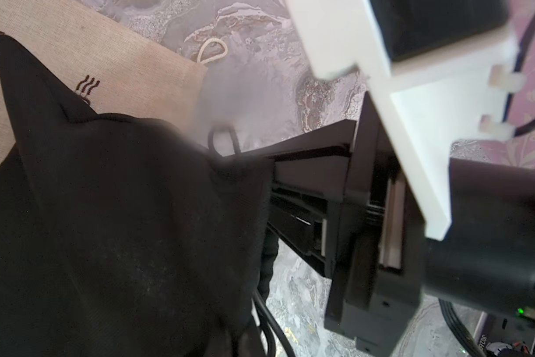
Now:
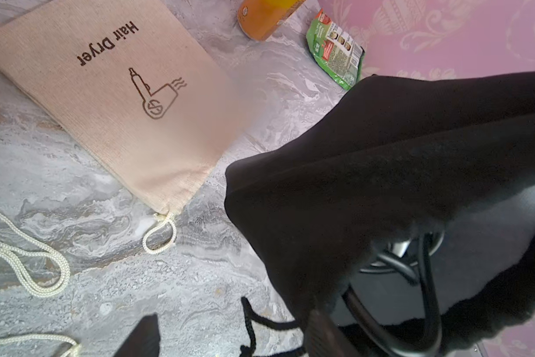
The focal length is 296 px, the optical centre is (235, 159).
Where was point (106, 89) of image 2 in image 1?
out of view
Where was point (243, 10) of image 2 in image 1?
out of view
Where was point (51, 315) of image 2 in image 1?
out of view
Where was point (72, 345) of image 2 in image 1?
out of view
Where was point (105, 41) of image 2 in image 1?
out of view
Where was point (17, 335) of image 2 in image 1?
out of view
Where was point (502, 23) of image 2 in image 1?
out of view
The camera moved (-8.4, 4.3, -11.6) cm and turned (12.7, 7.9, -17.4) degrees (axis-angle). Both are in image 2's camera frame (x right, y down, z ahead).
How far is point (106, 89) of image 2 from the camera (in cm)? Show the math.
In image 1: out of view, so can't triangulate
Estimated depth ≈ 32.8 cm
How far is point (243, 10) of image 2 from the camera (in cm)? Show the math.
In image 1: out of view, so can't triangulate
Estimated depth ≈ 45.5 cm
